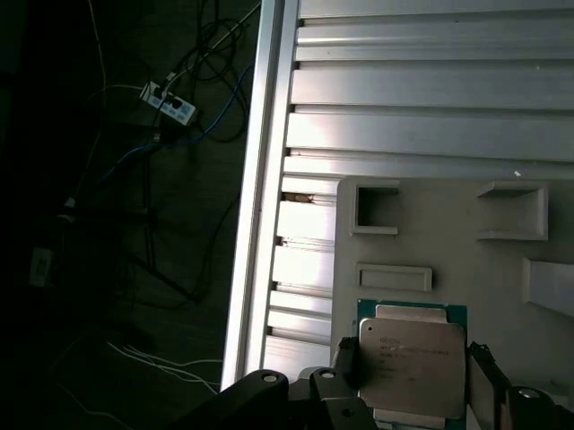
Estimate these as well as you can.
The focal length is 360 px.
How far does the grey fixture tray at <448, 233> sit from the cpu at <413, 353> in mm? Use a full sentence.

A string stretched from the cpu at <413, 353> to the grey fixture tray at <448, 233> would measure 135 millimeters.

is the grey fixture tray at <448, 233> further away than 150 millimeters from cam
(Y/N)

Y

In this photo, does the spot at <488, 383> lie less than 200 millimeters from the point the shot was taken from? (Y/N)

Y

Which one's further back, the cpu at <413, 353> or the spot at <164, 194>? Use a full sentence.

Comparing how far the cpu at <413, 353> and the spot at <164, 194> are from the camera, the farther is the spot at <164, 194>.

